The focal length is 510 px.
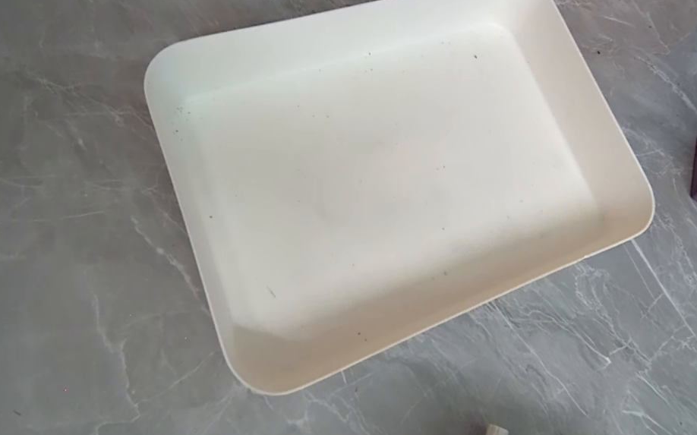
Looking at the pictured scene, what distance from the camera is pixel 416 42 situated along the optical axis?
14.25 inches

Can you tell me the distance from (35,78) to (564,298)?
35.0 cm

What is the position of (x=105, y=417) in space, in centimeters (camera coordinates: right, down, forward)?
(-12.1, 9.4, 26.8)

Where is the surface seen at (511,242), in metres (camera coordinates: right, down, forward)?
(0.108, 0.015, 0.328)

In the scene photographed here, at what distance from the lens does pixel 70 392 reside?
0.882 ft

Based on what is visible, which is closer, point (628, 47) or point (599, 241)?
point (599, 241)

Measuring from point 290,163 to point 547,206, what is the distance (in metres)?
0.175

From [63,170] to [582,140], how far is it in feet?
1.076

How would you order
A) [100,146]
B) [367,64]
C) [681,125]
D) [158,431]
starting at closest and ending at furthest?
[158,431] < [100,146] < [367,64] < [681,125]

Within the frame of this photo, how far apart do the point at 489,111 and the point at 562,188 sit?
72 millimetres

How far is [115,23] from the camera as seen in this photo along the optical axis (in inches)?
13.20

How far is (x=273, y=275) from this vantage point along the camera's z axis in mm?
300

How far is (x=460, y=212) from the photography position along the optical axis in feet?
1.078

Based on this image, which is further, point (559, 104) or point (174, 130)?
point (559, 104)

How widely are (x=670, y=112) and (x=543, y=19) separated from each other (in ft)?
0.426

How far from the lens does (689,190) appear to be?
0.365 m

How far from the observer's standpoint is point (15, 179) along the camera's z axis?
29.7cm

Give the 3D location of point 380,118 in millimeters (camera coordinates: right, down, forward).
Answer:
(22, -62, 341)

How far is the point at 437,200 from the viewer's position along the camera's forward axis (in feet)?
1.079

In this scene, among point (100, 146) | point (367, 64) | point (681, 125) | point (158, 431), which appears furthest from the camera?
point (681, 125)

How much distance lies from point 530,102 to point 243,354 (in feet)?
0.835

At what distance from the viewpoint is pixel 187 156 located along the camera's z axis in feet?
1.024

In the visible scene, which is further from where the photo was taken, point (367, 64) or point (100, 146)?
point (367, 64)
